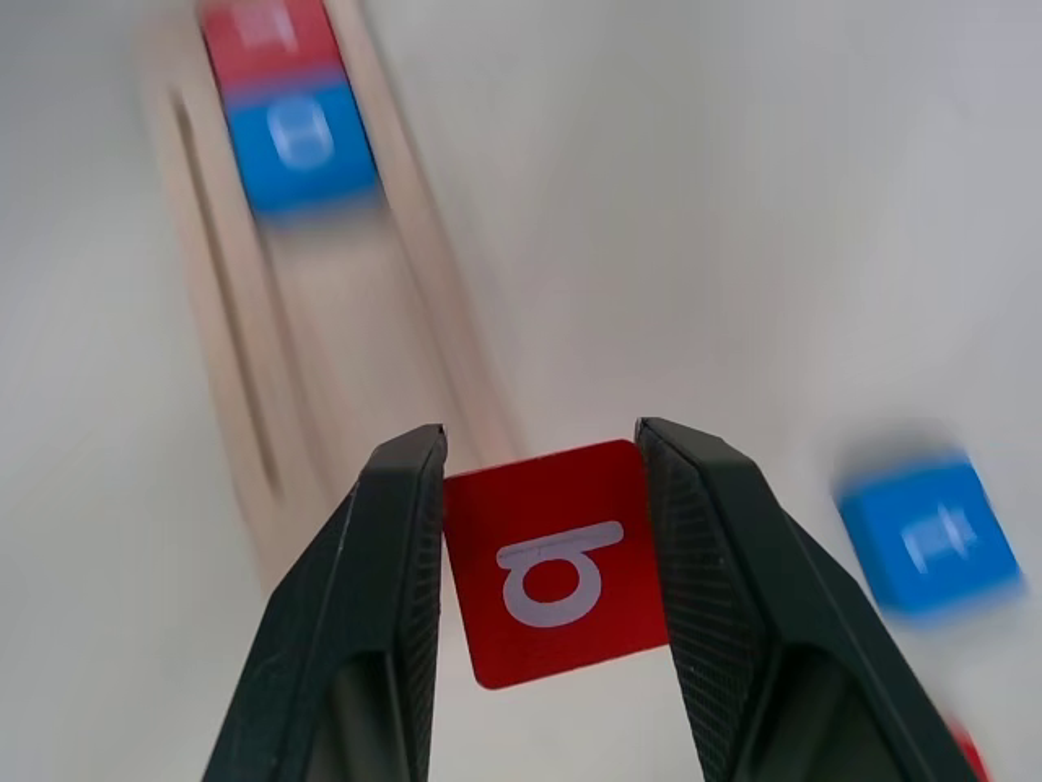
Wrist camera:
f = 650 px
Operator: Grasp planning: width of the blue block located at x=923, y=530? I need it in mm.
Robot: 31
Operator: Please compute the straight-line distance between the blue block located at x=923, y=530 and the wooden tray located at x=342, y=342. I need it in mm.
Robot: 142
